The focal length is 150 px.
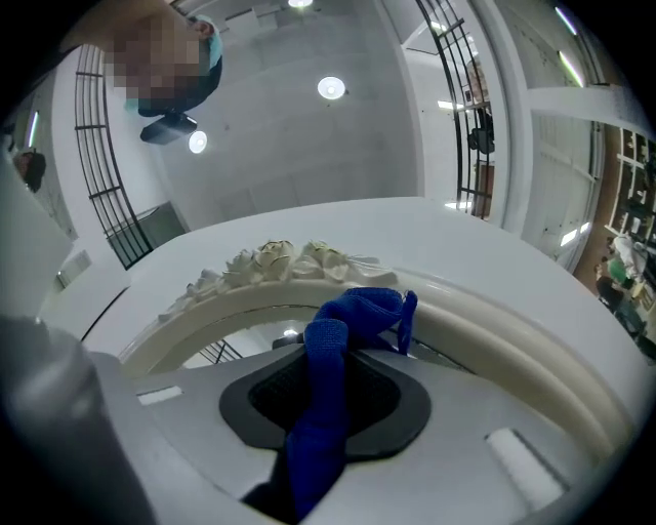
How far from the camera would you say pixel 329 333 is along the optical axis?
3.45 inches

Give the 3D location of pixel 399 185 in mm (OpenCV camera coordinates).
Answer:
(1682, -1882, 3159)

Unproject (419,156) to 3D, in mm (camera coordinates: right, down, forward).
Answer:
(2018, -2383, 2648)

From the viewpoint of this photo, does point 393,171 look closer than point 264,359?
No

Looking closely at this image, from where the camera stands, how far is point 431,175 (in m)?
2.71

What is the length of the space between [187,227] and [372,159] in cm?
468.6

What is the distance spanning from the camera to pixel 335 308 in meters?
0.10

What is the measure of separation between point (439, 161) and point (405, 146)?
78.7cm

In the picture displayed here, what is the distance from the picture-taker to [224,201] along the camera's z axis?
3.44m

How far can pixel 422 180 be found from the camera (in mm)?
2974

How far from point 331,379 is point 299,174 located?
3.81 m

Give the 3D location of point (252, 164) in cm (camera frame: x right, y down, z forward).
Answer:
(-168.5, -232.8, 298.0)

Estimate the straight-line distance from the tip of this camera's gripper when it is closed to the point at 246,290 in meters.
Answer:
0.10

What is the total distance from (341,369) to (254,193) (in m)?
4.24

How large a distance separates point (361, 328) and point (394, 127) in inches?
155.33

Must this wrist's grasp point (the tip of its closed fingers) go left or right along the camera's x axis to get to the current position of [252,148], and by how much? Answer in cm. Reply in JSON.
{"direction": "left", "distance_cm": 161.9}

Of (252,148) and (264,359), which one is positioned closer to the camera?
(264,359)

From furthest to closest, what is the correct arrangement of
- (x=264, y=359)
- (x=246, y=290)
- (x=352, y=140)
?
(x=352, y=140)
(x=246, y=290)
(x=264, y=359)

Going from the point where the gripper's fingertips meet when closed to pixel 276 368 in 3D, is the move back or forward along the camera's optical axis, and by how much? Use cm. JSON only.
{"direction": "back", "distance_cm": 4.1}

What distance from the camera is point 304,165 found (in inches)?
120.00

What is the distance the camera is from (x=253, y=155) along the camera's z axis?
2853 millimetres

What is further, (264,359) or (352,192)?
(352,192)

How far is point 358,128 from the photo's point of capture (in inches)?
98.58

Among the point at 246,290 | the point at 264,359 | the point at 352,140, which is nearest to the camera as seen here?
the point at 264,359

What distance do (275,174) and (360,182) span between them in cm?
195.4

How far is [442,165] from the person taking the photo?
2.48 meters

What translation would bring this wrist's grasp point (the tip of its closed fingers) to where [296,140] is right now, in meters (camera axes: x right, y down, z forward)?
(-0.617, -2.689, 2.605)
